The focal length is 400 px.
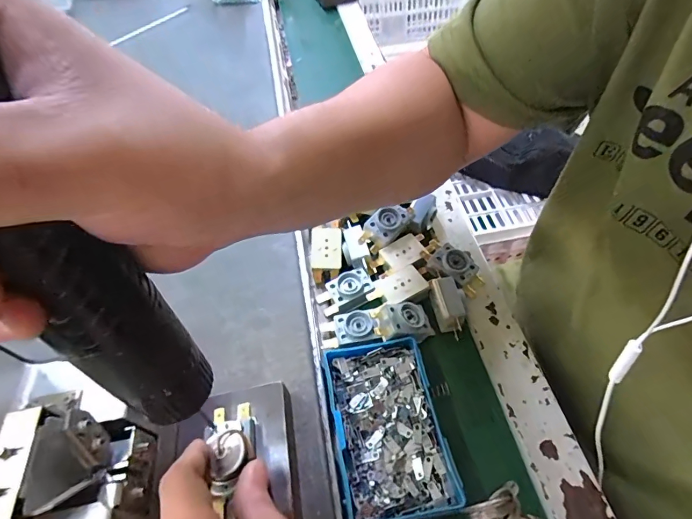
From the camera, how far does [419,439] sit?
27.5cm

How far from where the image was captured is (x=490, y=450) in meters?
0.290

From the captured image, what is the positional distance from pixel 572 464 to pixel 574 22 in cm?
26.9

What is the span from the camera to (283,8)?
29.62 inches

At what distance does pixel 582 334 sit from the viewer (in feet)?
0.985

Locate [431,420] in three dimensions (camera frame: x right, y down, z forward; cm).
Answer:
(5.9, 11.1, 27.4)

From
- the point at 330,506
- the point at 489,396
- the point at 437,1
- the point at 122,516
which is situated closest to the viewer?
the point at 122,516

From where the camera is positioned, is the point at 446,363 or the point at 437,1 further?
the point at 437,1

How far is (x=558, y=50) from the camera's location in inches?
8.85

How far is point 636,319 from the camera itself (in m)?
0.257

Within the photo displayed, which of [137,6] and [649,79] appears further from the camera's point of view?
[137,6]

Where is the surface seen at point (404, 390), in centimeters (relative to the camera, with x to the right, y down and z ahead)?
(4.3, 9.5, 29.0)

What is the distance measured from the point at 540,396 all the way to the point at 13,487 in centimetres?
30.3

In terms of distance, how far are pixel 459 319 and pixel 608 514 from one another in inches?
5.92

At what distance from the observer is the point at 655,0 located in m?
0.192

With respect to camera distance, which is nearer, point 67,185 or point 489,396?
point 67,185

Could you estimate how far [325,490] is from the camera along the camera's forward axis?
0.815 ft

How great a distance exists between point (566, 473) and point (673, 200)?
7.16 inches

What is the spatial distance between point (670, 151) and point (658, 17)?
0.067 meters

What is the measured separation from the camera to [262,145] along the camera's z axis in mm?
148

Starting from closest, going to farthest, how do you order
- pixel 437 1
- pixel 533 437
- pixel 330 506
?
pixel 330 506 → pixel 533 437 → pixel 437 1

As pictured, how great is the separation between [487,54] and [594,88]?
6.8cm

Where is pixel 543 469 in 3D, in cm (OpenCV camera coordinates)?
(13.2, 14.0, 26.5)
